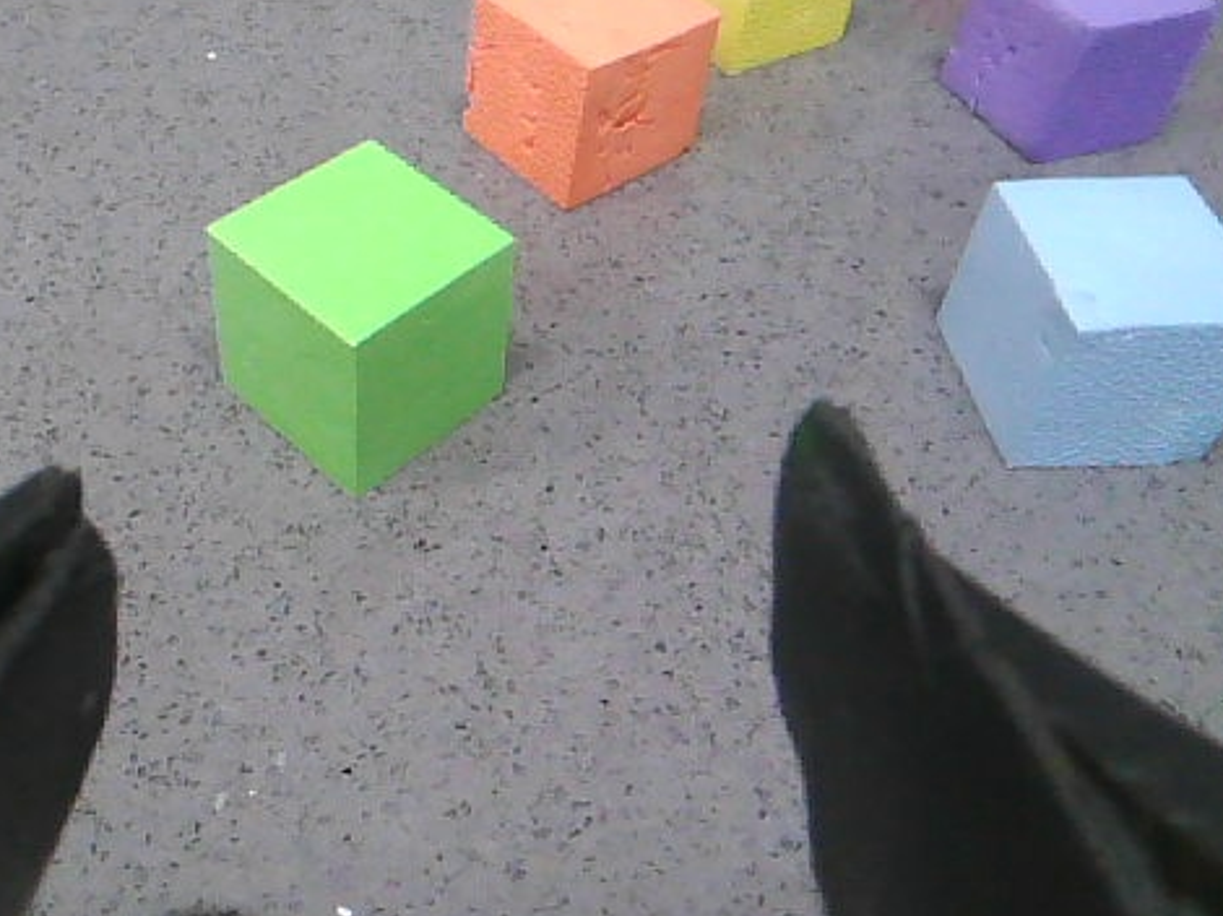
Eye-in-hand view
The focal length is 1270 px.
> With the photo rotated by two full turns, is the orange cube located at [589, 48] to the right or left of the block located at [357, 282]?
Right
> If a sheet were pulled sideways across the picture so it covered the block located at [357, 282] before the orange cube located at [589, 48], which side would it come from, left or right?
Left
